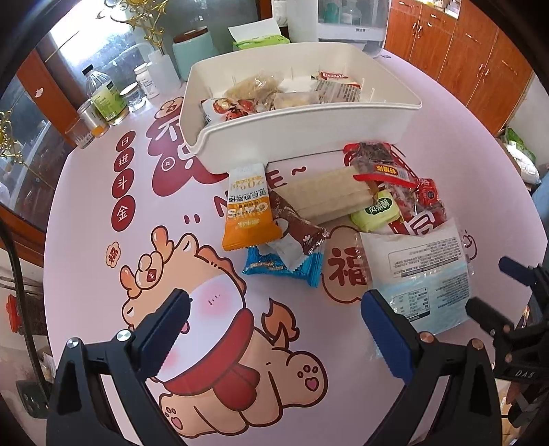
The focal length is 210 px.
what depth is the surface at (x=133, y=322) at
7.9 inches
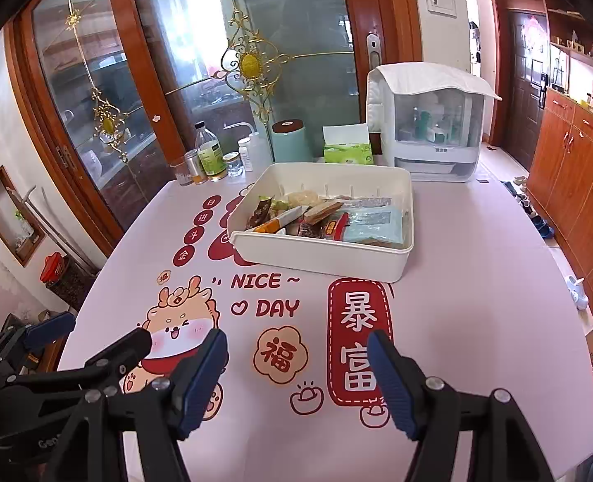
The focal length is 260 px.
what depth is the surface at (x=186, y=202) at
27.1 inches
